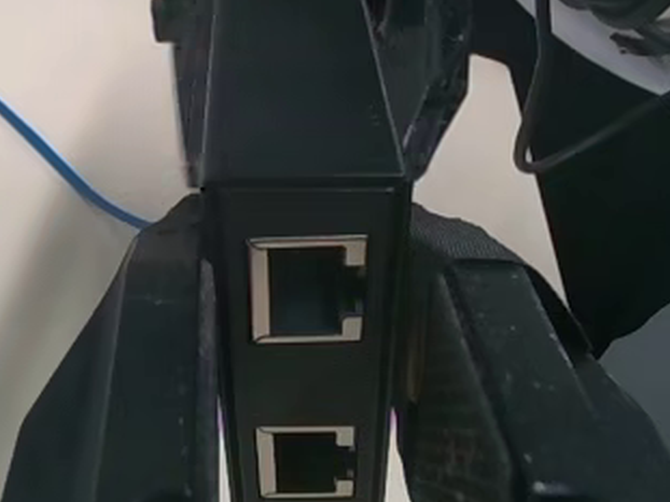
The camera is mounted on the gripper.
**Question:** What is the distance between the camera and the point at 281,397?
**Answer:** 93 mm

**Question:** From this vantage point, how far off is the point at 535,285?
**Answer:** 78 mm

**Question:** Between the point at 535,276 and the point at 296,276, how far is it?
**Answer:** 22 mm

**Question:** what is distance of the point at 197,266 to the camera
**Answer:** 80 mm

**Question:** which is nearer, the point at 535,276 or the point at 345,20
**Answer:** The point at 535,276

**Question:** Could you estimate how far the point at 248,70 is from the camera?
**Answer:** 97 mm

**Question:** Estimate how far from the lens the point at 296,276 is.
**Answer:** 85 mm

